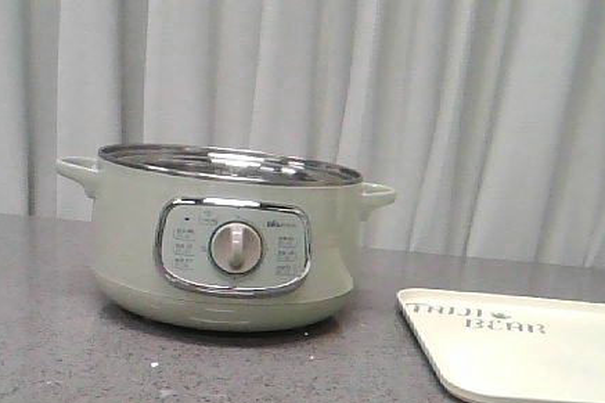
### The round off-white dial is how far from the camera? Roughly is fine.
51 centimetres.

### Measure the width of the round off-white dial from the image. Roughly is fine.
Maybe 4 centimetres.

